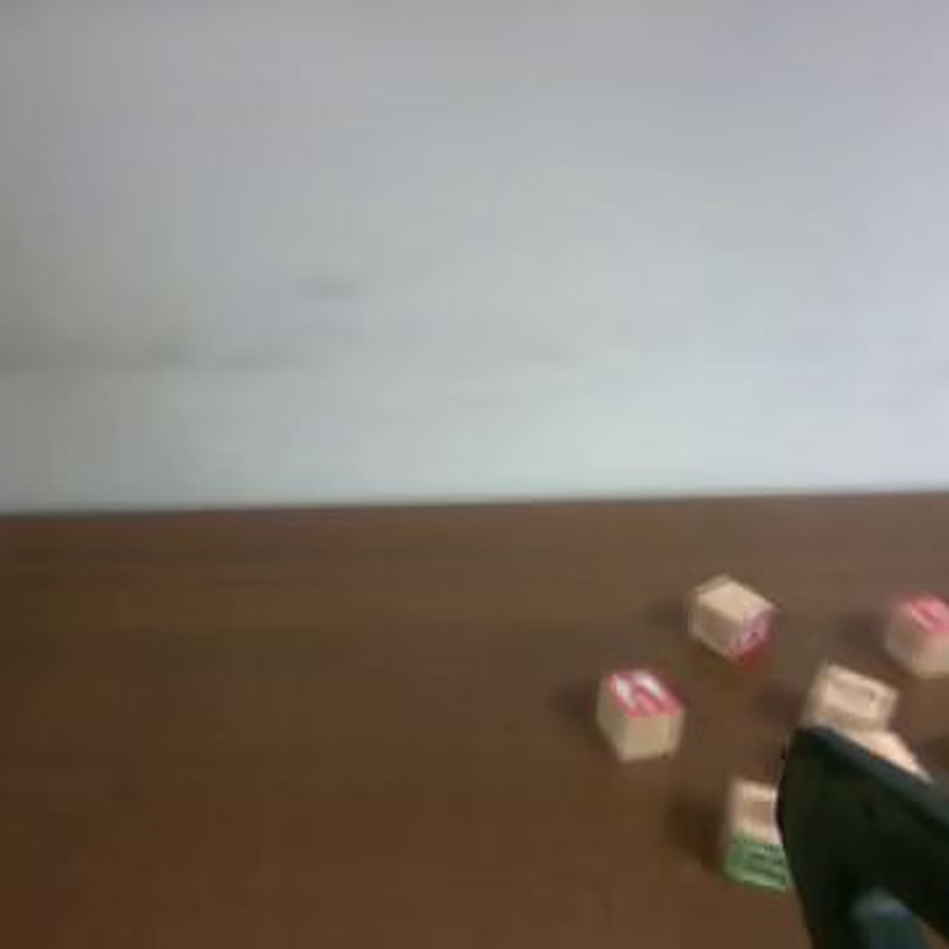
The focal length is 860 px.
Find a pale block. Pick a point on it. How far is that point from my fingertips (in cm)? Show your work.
Where the fingertips would meet: pixel (356, 780), depth ≈ 9.5 cm
Pale block: pixel (641, 713), depth ≈ 43.0 cm
Ahead = object depth - fingertip depth = 43.0 - 9.5 = 33.5 cm
Right of the fingertips ≈ 14.0 cm
Down from the fingertips ≈ 8.5 cm
Straight-line distance = √(ahead² + right² + down²) = √(33.5² + 14.0² + 8.5²) = 37.3 cm
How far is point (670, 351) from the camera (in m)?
0.62
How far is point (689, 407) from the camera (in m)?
0.64
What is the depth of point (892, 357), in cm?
61.9
